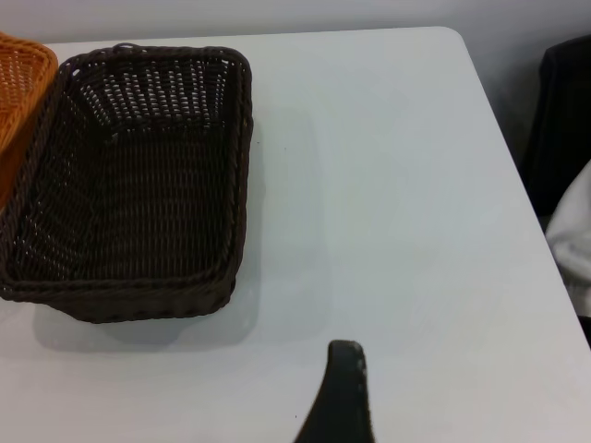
<question>Give me the depth of point x=412, y=346.</question>
<answer>49.9 cm</answer>
<question>Checking: how far is point x=198, y=354 from point x=223, y=345?</question>
<answer>2.3 cm</answer>
<question>Estimate the real-world distance between point x=392, y=302 and point x=398, y=348.</question>
<answer>4.6 cm</answer>
<question>At what distance from the camera does point x=398, y=348 appear?</question>
<answer>49.8 cm</answer>
<question>Depth to point x=392, y=302, please.</question>
<answer>52.4 cm</answer>
<question>distance camera point x=223, y=345</question>
<answer>50.2 cm</answer>
<question>How far back from the lens is point x=128, y=258?</question>
<answer>55.1 cm</answer>
